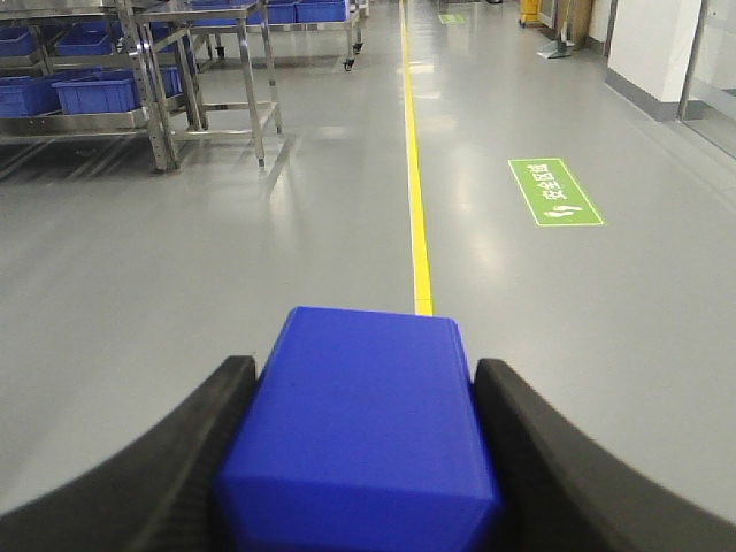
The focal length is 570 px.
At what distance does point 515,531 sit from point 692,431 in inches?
60.15

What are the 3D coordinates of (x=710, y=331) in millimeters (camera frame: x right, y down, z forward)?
(1004, 221, 1680)

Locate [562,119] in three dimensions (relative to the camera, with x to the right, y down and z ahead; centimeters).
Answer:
(120.1, -84.5, 351.1)

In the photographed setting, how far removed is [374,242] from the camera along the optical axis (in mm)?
2248

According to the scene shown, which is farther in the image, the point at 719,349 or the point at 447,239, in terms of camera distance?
the point at 447,239

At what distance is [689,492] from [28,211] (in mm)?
2753

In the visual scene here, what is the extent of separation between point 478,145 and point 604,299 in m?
1.537

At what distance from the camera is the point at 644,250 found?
6.891ft

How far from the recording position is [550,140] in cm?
317.6

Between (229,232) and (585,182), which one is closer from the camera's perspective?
(229,232)

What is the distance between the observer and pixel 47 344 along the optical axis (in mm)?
1753

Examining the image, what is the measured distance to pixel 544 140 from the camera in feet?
10.432

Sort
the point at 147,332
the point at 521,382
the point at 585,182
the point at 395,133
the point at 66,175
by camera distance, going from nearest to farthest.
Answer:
the point at 521,382 → the point at 147,332 → the point at 585,182 → the point at 66,175 → the point at 395,133

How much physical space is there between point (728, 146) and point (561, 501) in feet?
11.194

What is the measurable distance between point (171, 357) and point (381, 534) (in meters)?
1.713

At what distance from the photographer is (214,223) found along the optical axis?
2452 millimetres

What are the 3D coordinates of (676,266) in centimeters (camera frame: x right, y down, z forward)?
(107.8, 3.4, 199.8)

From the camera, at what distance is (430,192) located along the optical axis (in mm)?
2643

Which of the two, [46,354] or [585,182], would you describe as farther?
[585,182]

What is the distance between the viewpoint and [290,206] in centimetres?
257.0

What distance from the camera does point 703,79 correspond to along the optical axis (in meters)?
3.135

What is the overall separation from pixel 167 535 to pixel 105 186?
310.8 cm

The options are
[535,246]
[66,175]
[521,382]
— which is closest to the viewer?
[521,382]
